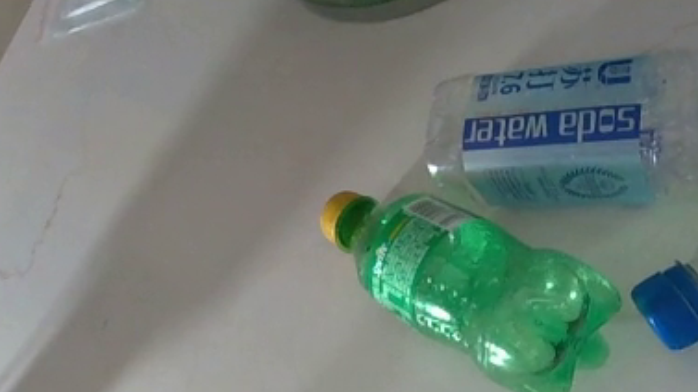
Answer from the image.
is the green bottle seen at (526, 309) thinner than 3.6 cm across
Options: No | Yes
No
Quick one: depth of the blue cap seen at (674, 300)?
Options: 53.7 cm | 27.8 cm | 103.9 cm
27.8 cm
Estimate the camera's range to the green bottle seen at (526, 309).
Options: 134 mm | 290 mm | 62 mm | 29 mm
290 mm
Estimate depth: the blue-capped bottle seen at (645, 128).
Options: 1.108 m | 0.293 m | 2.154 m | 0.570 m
0.293 m
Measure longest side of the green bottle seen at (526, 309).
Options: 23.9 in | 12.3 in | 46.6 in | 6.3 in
6.3 in
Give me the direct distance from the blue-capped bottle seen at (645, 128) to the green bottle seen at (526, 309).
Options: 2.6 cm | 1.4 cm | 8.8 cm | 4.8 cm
8.8 cm
